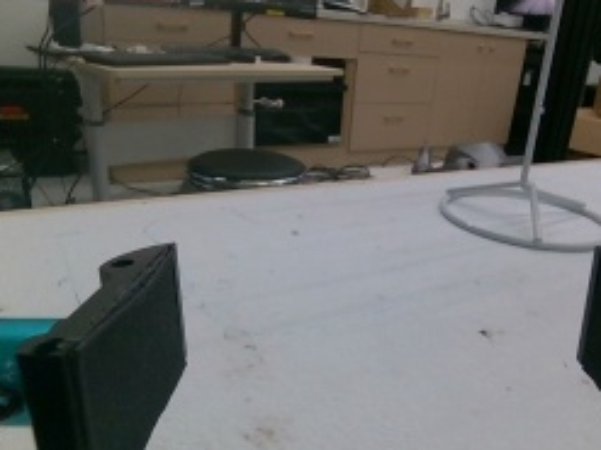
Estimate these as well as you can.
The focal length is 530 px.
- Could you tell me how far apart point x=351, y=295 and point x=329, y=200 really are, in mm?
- 169 mm
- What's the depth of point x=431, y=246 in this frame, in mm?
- 359 mm
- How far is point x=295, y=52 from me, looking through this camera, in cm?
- 278.5 cm
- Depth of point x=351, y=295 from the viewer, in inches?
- 11.2 in
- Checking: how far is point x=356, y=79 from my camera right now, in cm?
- 302.8 cm
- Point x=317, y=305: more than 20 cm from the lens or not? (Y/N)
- Y
